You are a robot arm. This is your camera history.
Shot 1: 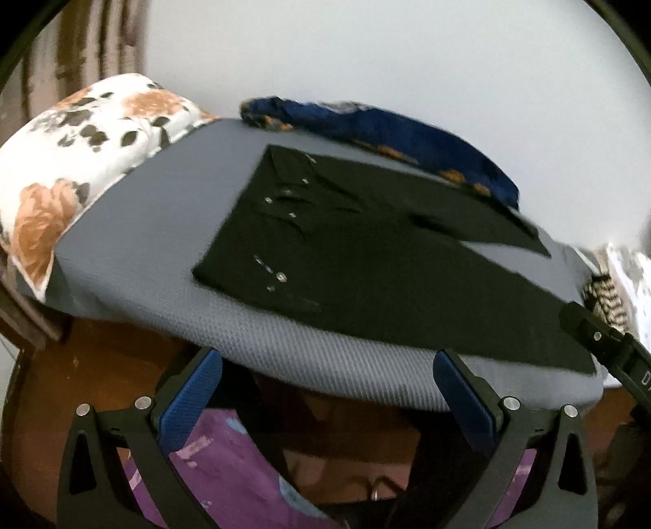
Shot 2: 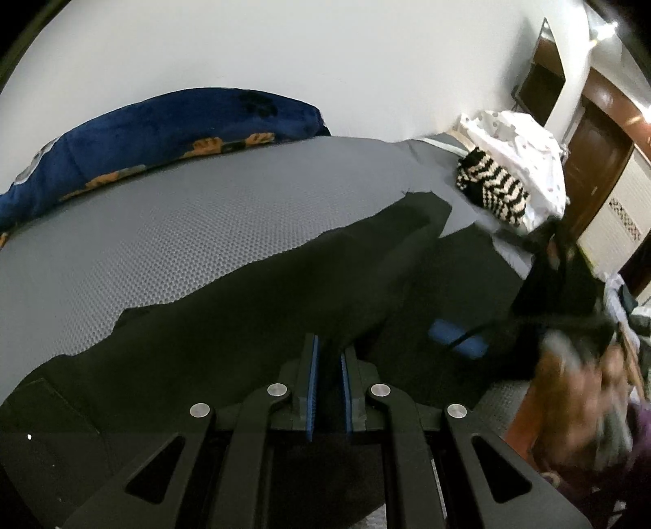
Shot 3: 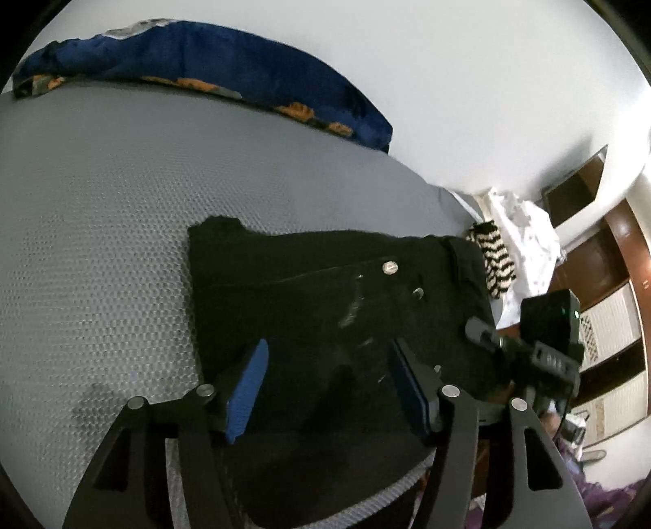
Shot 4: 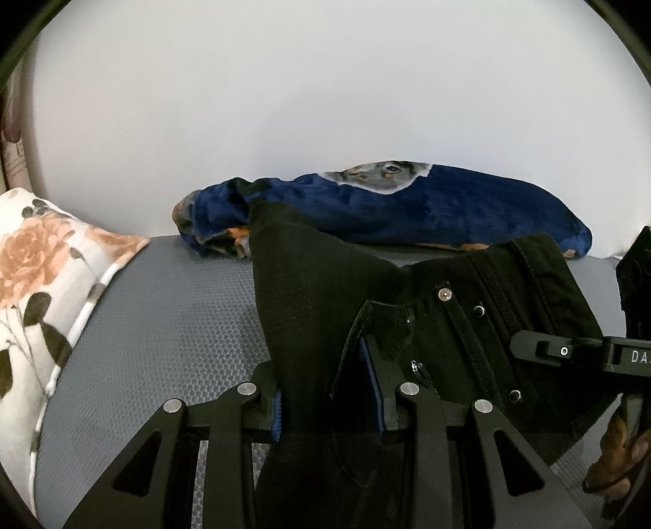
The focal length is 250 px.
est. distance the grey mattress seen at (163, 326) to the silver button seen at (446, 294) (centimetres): 26
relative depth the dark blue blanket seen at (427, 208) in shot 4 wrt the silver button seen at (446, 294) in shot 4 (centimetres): 12
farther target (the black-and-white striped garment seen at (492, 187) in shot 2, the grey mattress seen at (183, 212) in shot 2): black-and-white striped garment
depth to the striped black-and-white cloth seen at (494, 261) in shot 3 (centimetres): 71
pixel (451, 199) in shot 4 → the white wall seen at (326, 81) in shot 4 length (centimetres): 24
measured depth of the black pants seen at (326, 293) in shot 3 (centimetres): 18
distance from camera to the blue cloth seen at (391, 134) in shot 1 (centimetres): 54
